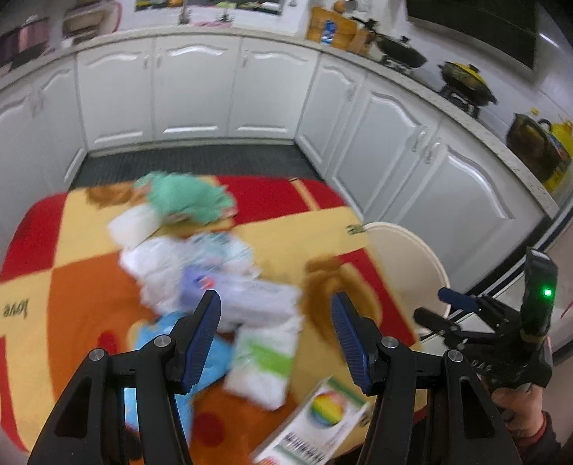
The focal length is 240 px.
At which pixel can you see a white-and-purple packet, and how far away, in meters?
[240, 292], 0.207 meters

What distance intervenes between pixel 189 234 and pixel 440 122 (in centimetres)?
79.1

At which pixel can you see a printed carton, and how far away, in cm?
(313, 423), 14.6 cm

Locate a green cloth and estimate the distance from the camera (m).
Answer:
(187, 196), 0.261 m

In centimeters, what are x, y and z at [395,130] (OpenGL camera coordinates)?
(42.1, 39.6, -78.3)

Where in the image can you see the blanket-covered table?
[87,281]

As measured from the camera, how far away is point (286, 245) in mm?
304

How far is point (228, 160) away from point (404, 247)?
108.4 centimetres

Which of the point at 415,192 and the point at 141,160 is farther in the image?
the point at 141,160

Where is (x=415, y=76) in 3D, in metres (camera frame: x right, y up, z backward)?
(0.818, 0.987, -1.081)

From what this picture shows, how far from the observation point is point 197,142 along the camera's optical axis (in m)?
1.312

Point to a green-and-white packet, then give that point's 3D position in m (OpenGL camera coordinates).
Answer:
(267, 357), at (-0.015, -0.107, -0.181)

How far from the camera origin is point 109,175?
3.241ft

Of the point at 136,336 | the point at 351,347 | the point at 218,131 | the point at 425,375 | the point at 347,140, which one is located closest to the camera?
the point at 425,375

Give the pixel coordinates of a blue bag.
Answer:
(213, 355)

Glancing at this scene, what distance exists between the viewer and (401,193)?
815 millimetres

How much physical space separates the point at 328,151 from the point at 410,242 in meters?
0.849

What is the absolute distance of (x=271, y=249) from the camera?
0.294 meters

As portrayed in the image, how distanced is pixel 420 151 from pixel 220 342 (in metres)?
0.823

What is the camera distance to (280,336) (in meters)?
0.201

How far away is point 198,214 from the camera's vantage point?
280mm

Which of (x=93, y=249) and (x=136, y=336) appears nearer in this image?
(x=136, y=336)

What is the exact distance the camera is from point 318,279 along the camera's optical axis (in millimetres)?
281
